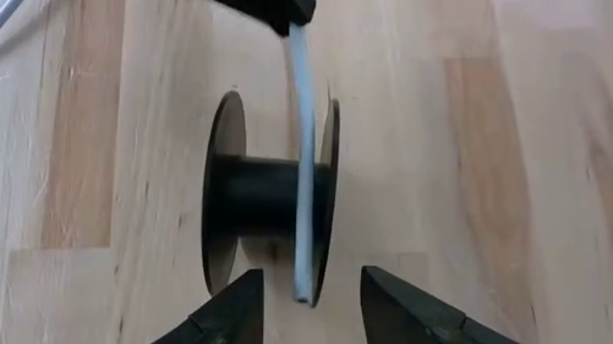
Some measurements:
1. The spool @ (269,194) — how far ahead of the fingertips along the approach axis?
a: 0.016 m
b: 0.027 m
b
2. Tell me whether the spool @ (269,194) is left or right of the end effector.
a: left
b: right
a
